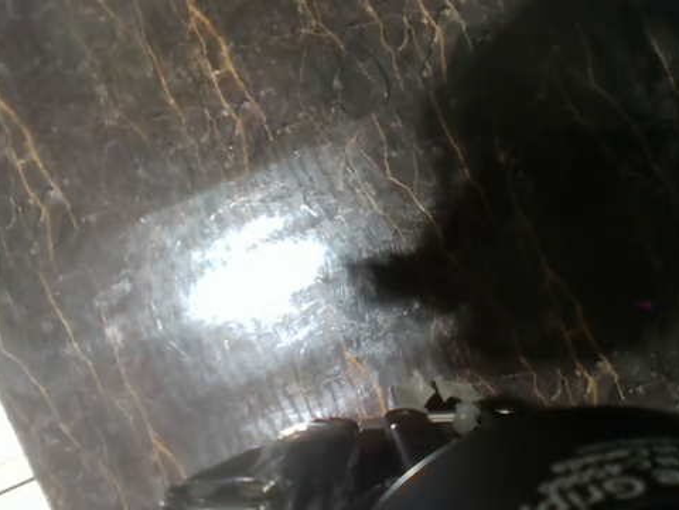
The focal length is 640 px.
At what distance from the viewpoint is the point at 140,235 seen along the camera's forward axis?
17.20 inches

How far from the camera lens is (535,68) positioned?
1.423ft

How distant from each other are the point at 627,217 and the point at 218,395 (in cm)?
30.3

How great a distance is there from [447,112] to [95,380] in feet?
0.995

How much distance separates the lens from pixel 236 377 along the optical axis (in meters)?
0.441

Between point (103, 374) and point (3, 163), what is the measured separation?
6.30 inches

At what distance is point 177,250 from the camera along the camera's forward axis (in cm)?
43.7

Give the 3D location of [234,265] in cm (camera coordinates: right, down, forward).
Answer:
(-7.3, 0.7, 43.8)

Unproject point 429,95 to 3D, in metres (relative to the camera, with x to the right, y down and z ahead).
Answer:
(0.060, -0.107, 0.434)

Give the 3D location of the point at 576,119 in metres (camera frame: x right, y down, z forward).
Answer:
(0.158, -0.090, 0.435)

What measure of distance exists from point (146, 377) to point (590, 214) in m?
0.323

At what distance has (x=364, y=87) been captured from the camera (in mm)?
434

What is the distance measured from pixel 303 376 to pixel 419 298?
9.6cm

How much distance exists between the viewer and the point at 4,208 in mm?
436

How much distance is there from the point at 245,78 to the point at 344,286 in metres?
0.156

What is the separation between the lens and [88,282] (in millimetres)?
438

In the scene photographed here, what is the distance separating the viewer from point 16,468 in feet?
1.453

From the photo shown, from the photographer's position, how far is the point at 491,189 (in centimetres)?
43.7
